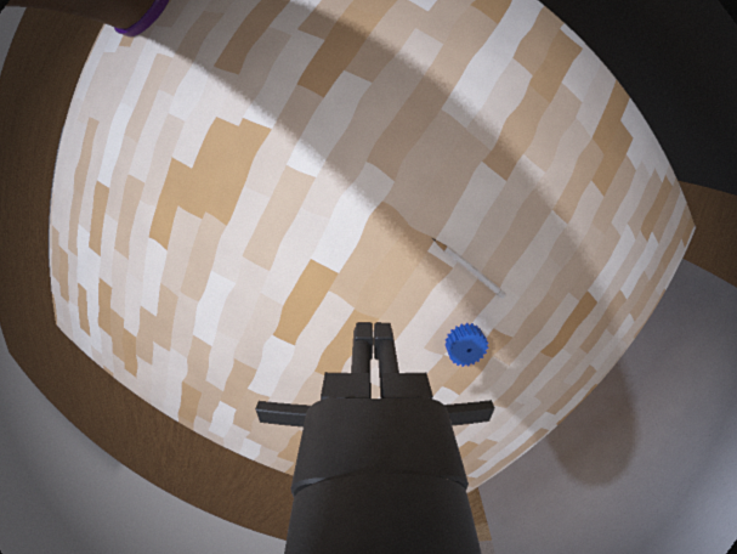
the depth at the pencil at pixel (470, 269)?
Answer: 27.8 centimeters.
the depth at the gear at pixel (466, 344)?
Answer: 29.4 centimeters.
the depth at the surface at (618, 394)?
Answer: 42.6 centimeters.
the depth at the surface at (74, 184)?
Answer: 23.3 centimeters.
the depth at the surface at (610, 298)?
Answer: 30.0 centimeters.
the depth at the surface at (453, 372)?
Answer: 33.6 centimeters.
